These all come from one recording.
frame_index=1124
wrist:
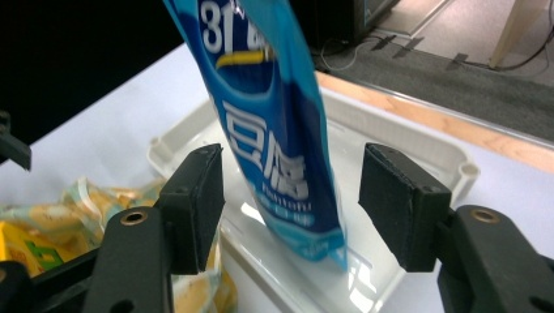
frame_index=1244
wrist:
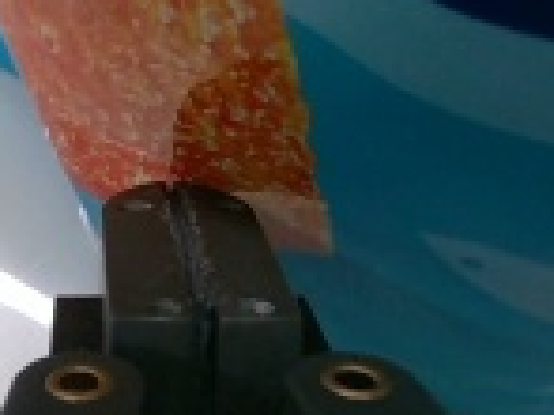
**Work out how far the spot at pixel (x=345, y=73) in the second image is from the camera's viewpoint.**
Around 7.4 centimeters.

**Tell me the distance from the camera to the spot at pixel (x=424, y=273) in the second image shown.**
Around 8.9 centimeters.

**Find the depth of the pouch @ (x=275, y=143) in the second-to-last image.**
I'd say 16.1 centimeters.

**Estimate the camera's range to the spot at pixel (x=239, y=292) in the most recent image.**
Maybe 7.8 centimeters.

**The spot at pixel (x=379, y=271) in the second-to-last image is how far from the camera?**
Around 24.4 centimeters.

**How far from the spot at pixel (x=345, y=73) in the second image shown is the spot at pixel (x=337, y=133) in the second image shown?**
It's about 0.8 centimeters.

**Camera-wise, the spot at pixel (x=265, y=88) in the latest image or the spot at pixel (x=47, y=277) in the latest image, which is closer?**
I'd say the spot at pixel (x=265, y=88) in the latest image.

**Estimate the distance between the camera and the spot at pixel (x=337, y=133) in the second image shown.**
Its depth is about 8.1 centimeters.

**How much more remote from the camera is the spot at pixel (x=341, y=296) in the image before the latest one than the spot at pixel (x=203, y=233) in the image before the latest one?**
By about 16.2 centimeters.

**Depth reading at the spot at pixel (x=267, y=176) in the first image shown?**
It's 18.4 centimeters away.

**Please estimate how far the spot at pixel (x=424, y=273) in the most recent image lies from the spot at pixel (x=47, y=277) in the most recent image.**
I'd say 7.8 centimeters.

